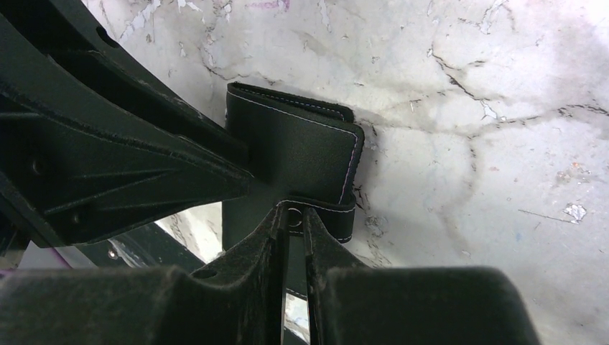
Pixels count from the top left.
Question: Find the depth of the spot at pixel x=247, y=43. (Unit: mm) Answer in JSON.
Answer: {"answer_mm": 162}

Question: Hey, which is nearer the camera, the spot at pixel x=548, y=218 or the spot at pixel x=384, y=233? Answer in JSON.
Answer: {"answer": "spot at pixel x=548, y=218"}

Question: Please report the distance between the lens and the spot at pixel x=63, y=71. (Unit: mm) Answer in JSON.
Answer: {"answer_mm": 96}

Question: Give me the depth of the spot at pixel x=396, y=179. (Unit: mm) Answer in JSON.
Answer: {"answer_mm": 146}

Question: Does the spot at pixel x=461, y=129 appear deeper in the image than the spot at pixel x=167, y=254? Answer in JSON.
Answer: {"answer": false}

